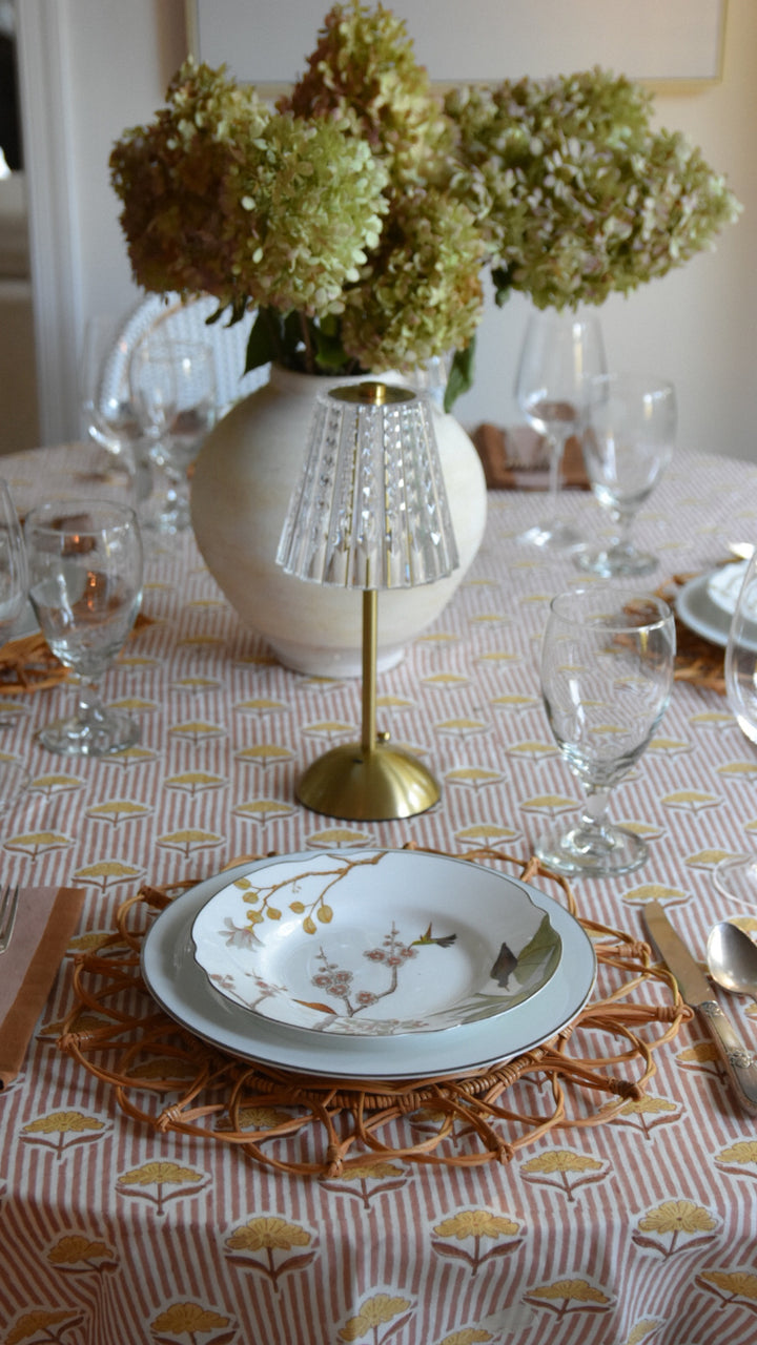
I'd like to know the distance between the cordless table lamp near 369,552 and the spot at 543,567.
=> 0.63 meters
Of the two, the white ceramic vase and the rattan charger plate near 365,1104, which is closest to the camera?
=> the rattan charger plate
So how far is the rattan charger plate near 365,1104 from the white dinner plate near 376,1050?
=> 0.03 meters
Checking: how far is the white dinner plate near 376,1050 from my camera right now?
=> 1.16 meters
